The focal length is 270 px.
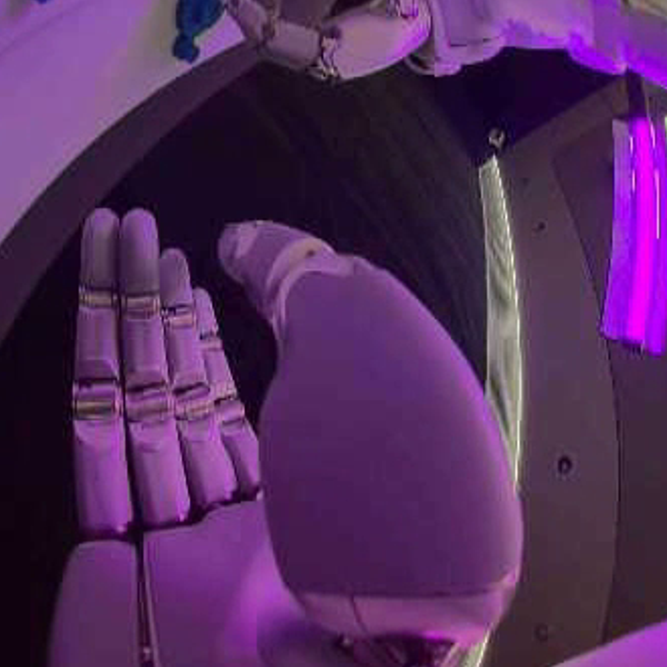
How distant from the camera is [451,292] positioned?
4.944ft

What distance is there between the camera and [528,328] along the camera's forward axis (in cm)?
164.5

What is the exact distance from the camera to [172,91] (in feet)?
0.779

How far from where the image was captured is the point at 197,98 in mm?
293

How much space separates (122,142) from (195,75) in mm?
129

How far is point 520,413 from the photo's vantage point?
149.4 cm

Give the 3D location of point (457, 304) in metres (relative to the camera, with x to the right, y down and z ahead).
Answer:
(0.746, -0.139, 1.554)

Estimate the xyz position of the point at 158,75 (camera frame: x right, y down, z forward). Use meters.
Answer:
(-0.151, -0.195, 0.171)

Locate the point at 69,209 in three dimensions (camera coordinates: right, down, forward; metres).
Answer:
(-0.243, -0.099, 0.165)

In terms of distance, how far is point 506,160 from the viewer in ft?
7.395

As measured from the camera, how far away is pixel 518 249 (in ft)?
6.244

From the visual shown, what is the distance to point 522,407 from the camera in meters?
1.494

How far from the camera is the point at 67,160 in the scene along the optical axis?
123 millimetres
